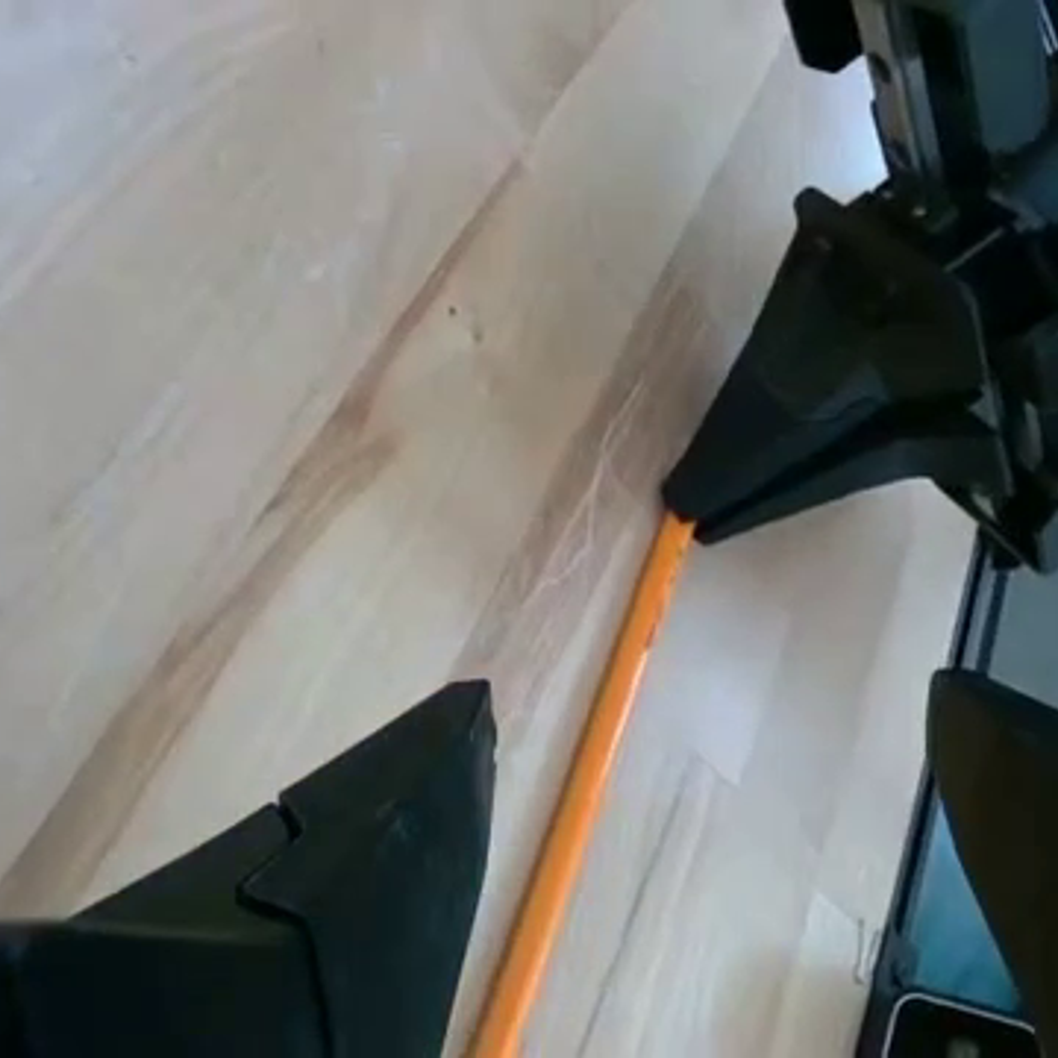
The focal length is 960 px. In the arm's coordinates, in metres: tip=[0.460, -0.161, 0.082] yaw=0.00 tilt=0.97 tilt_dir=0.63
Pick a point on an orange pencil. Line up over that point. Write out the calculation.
Orange pencil: at (568, 833)
Going straight down, the gripper lands at: (317, 701)
Error right in the picture: about 0.058 m
Error up in the picture: about -0.028 m
Picture right, in the arm's axes = (cos(yaw), sin(yaw)) = (cos(0.00), sin(0.00)) = (1.000, 0.000)
Picture up, in the arm's axes = (-sin(yaw), cos(yaw)) = (0.000, 1.000)
Move = error right * picture right + error up * picture up = 0.058 * (1.000, 0.000) + (-0.028) * (0.000, 1.000) = (0.058, -0.028) m
Target = tip + move = (0.460, -0.161) + (0.058, -0.028) = (0.518, -0.189) m
Distance to move = sqrt(0.058^2 + (-0.028)^2) = 0.064 m
Lined up already (within 0.02 m)? 0.064 >= 0.02, so no
